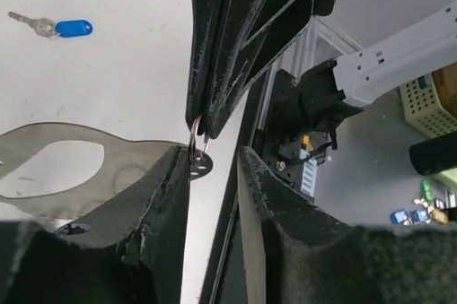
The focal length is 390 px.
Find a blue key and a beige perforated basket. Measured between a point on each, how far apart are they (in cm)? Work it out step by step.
Blue key: pixel (78, 27), depth ≈ 49.8 cm
Beige perforated basket: pixel (426, 116), depth ≈ 80.6 cm
Gap in the image plane ≈ 62.6 cm
Depth gap = 80.6 − 49.8 = 30.8 cm
Total distance = √(gap in the image plane² + depth gap²) = √(62.6² + 30.8²) = 69.8 cm
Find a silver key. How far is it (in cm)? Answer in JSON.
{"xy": [44, 24], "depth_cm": 48.0}
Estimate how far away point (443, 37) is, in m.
0.423
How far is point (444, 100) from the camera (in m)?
0.764
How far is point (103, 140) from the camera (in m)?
0.465
